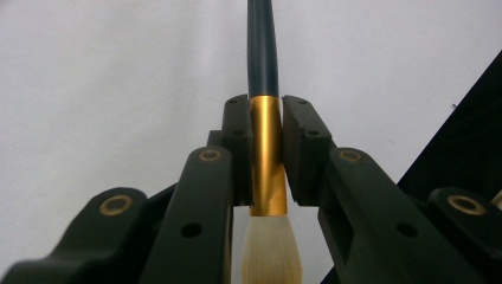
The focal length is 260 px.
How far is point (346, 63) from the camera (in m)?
0.17
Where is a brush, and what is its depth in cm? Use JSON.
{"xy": [270, 256], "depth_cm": 9.0}
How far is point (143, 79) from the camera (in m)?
0.17
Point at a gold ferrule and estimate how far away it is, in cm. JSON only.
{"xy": [269, 180], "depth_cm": 9.9}
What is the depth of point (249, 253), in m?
0.09
